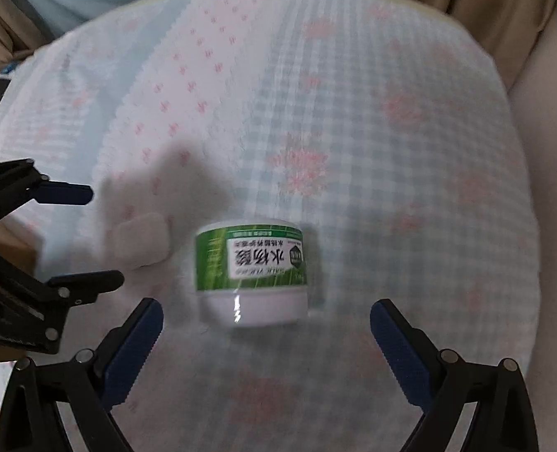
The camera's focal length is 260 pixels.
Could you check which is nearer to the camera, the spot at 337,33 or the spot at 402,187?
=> The spot at 402,187.
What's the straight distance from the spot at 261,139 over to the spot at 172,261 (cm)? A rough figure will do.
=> Around 13 centimeters.
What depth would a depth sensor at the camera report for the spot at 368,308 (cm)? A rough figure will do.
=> Around 17 centimeters.
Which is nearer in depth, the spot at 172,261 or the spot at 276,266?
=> The spot at 276,266.
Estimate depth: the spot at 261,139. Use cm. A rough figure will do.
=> Around 21 centimeters.
